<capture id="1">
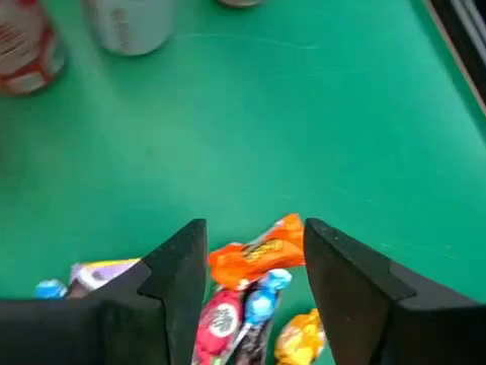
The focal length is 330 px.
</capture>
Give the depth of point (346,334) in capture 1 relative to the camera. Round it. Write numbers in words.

three inches

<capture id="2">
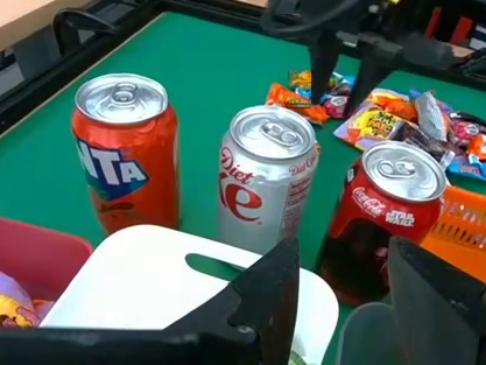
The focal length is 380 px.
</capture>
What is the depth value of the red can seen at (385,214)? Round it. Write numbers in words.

eight inches

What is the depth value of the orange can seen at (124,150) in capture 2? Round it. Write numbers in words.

nine inches

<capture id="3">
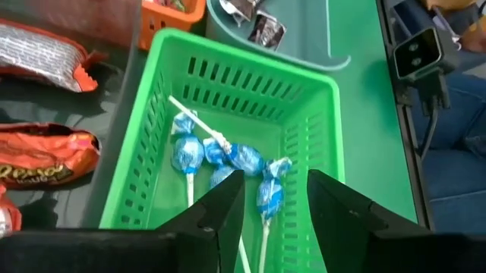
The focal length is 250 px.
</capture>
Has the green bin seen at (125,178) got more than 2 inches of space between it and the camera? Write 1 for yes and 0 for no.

1

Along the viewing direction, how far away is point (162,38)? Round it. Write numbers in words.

five inches

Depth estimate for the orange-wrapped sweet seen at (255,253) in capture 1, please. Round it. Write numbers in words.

nine inches

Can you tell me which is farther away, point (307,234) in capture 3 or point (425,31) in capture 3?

point (425,31) in capture 3

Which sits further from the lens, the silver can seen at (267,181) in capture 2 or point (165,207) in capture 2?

point (165,207) in capture 2

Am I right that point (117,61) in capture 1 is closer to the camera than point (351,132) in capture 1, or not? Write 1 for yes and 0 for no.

1

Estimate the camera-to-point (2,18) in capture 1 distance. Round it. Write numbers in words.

six inches

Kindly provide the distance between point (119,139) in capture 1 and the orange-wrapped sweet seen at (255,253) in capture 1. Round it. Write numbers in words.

five inches

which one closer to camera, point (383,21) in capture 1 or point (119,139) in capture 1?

point (119,139) in capture 1

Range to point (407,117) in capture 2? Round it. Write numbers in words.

eighteen inches

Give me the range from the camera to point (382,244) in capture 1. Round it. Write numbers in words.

eleven inches

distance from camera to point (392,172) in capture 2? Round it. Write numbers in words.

nine inches

